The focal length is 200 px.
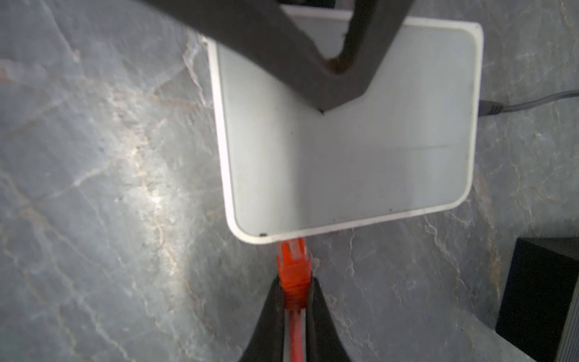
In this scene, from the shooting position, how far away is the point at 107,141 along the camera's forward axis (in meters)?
0.07

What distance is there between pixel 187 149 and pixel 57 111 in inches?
1.62

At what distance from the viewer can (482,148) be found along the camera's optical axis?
0.12m

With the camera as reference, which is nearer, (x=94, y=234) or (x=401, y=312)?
(x=94, y=234)

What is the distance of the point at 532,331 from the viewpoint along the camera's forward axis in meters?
0.13

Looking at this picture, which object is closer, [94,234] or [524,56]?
[94,234]

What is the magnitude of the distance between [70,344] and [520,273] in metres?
0.24

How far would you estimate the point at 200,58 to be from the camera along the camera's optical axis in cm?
7.6

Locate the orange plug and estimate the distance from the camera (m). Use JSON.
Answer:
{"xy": [295, 263], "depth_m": 0.083}

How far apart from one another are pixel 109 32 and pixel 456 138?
0.14 m

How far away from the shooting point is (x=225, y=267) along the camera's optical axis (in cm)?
9.0

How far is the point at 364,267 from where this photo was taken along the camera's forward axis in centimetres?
10.9

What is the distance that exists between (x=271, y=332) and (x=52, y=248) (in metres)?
0.08

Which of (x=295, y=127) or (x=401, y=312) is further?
(x=401, y=312)

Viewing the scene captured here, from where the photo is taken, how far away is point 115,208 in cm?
7.7

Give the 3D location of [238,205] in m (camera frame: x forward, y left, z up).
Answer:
(0.068, 0.018, -0.010)

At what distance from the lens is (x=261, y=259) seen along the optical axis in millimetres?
94

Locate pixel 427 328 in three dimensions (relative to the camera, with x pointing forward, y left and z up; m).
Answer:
(0.128, -0.084, -0.091)
